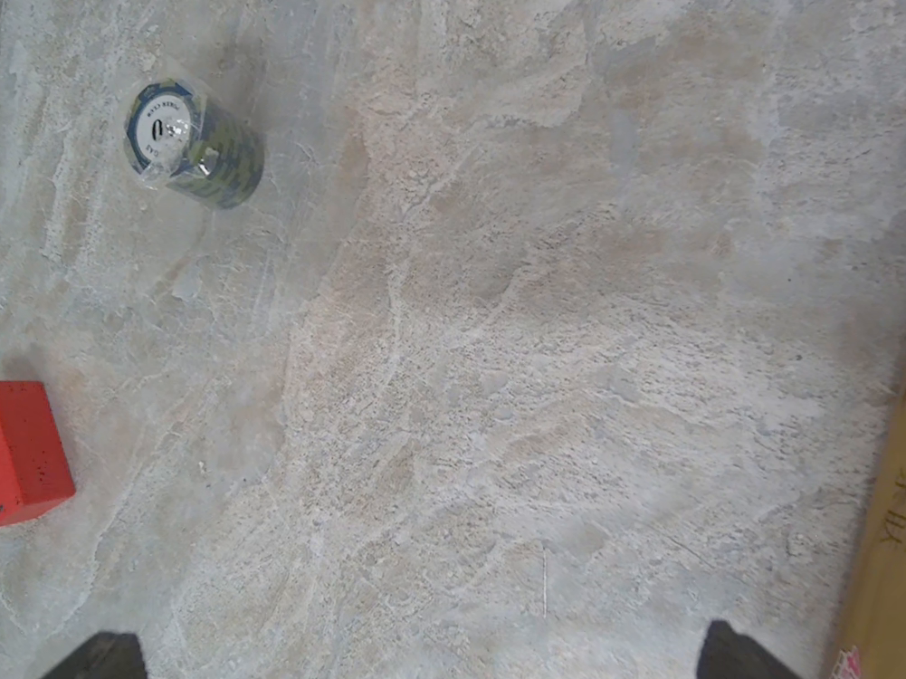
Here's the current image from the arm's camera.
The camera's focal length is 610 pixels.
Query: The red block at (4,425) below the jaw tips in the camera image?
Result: no
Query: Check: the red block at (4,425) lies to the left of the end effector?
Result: yes
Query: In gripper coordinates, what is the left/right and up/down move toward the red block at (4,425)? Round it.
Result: 0.19 m to the left, 0.08 m down
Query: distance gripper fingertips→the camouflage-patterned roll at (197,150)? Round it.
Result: about 0.20 m
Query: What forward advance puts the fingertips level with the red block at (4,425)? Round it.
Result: about 0.16 m
